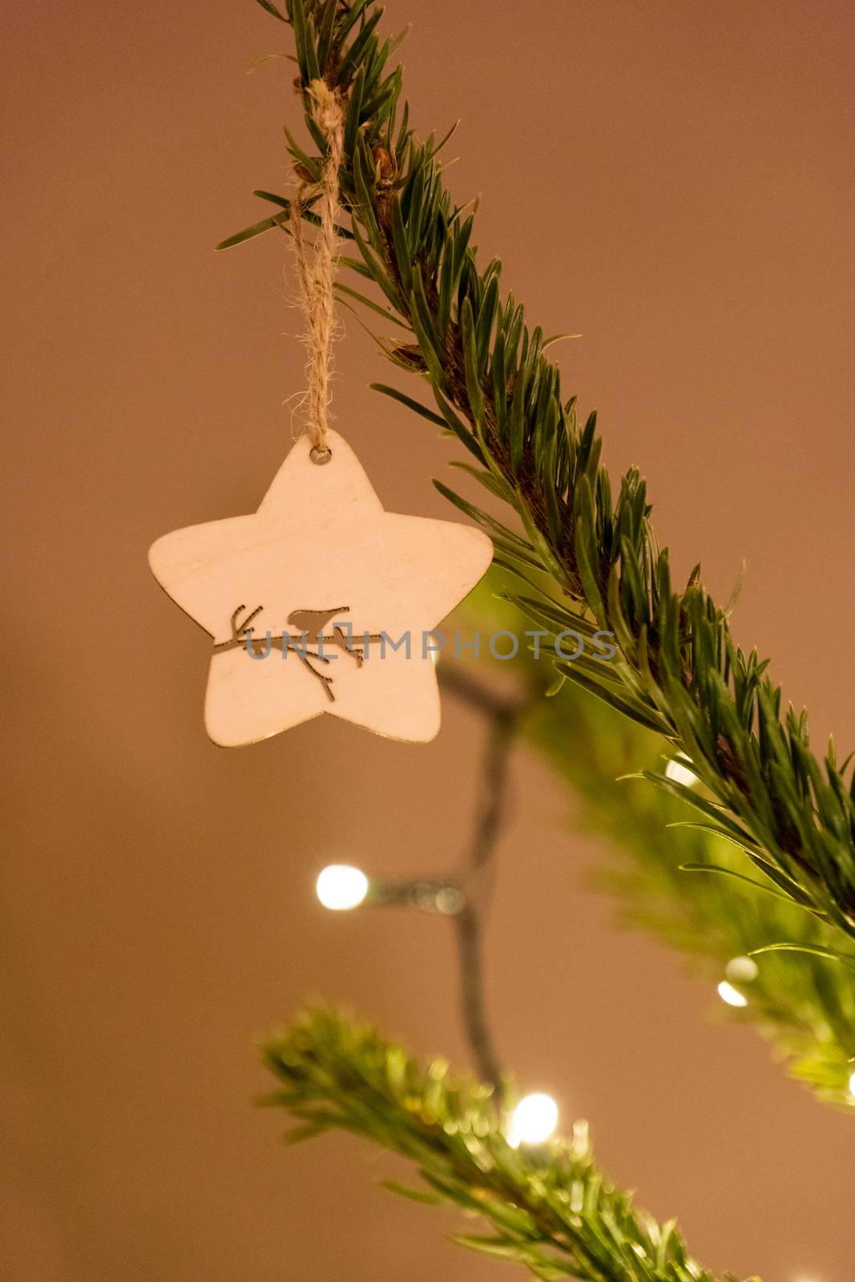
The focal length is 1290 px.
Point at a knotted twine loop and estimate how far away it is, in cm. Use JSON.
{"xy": [320, 267], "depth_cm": 21.2}
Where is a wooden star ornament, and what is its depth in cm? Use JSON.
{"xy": [320, 604], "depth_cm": 23.0}
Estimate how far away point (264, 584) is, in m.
0.232
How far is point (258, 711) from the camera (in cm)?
23.1
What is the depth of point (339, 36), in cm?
19.4
